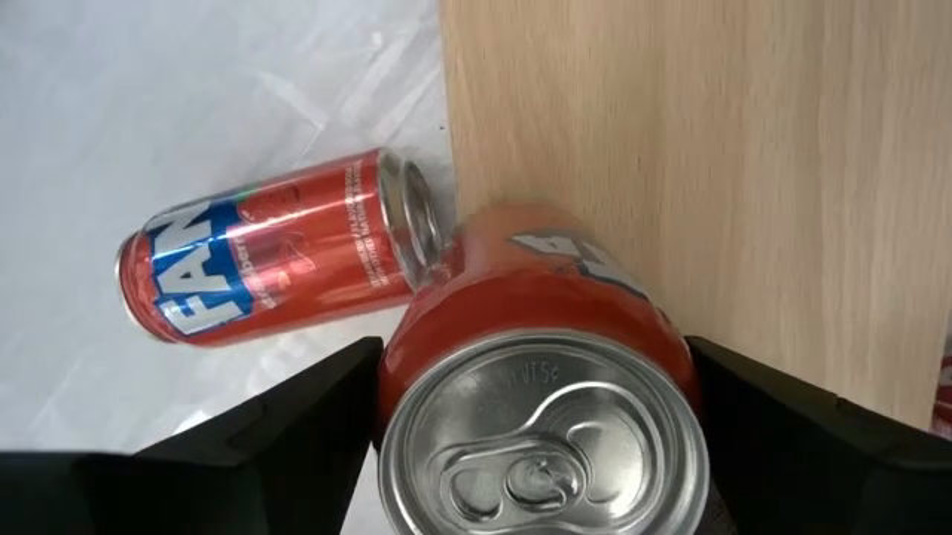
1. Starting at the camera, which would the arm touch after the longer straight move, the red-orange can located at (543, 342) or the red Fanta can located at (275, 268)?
The red Fanta can.
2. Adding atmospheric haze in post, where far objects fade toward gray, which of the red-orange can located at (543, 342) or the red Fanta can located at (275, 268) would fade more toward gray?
The red Fanta can.
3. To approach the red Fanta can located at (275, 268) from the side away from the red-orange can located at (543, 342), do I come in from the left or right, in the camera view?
Left.
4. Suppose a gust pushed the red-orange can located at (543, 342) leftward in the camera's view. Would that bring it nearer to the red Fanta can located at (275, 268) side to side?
Yes.
